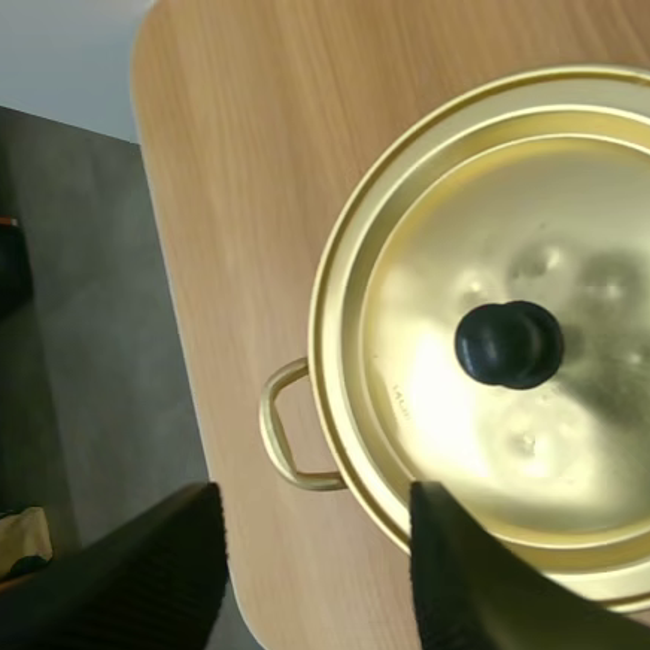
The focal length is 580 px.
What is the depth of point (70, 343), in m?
1.65
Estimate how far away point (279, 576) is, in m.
0.35
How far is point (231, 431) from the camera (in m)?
0.37
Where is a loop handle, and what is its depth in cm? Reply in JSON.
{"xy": [276, 428], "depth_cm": 22.8}
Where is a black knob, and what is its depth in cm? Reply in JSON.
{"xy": [509, 345], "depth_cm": 16.1}
